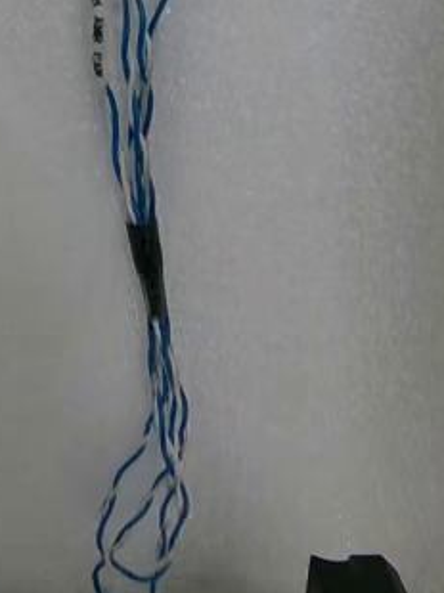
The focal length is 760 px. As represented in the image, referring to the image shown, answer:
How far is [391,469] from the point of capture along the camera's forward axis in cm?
18.2

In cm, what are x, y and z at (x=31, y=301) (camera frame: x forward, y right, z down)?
(15.1, -3.9, 0.1)

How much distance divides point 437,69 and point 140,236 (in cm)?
6.5

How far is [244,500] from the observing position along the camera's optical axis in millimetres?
179

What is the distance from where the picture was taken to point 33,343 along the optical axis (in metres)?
0.155

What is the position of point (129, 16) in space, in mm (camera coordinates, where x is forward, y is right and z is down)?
(131, -16, -50)

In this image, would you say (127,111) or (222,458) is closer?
(127,111)

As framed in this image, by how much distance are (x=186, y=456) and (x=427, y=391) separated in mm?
55

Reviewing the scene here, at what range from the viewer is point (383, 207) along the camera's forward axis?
0.154 metres

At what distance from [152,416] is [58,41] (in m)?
0.081

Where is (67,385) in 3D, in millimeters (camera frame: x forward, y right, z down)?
(160, -33, 19)

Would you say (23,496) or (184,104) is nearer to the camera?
(184,104)

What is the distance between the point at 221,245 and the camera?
15.2cm

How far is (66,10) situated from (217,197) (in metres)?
0.046

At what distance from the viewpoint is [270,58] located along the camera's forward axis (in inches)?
5.43

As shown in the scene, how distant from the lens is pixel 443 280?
16.4 cm

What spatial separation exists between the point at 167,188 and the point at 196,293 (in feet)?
0.076

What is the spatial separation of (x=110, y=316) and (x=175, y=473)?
0.136 ft

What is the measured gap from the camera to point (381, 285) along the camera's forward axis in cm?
16.2

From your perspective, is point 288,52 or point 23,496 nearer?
point 288,52

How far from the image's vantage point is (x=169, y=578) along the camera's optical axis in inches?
7.28
